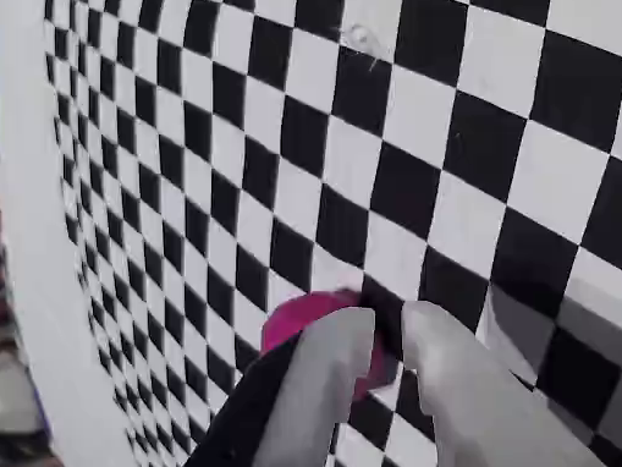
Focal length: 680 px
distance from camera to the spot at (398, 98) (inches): 6.3
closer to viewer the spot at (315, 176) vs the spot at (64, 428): spot at (315, 176)
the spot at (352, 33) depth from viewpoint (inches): 6.6
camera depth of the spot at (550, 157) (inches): 5.1
